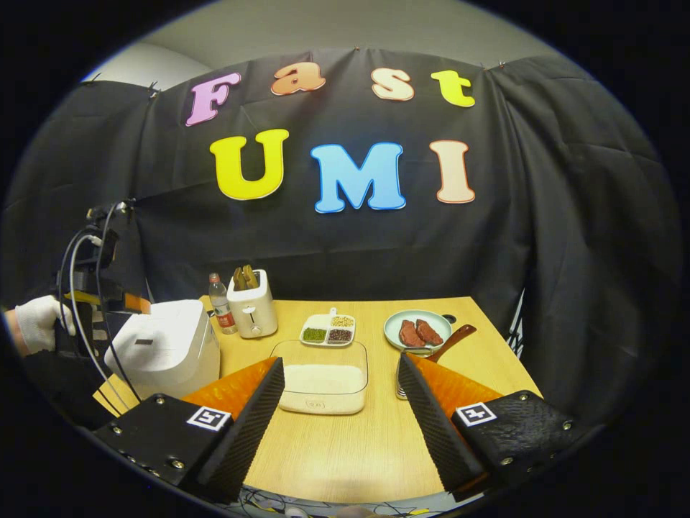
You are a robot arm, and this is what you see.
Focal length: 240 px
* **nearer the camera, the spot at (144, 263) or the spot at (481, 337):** the spot at (481, 337)
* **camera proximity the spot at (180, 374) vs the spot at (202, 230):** the spot at (180, 374)
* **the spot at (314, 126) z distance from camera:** 736 millimetres
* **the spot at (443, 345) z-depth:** 380 millimetres
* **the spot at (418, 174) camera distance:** 789 millimetres
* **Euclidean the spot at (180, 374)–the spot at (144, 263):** 910 millimetres
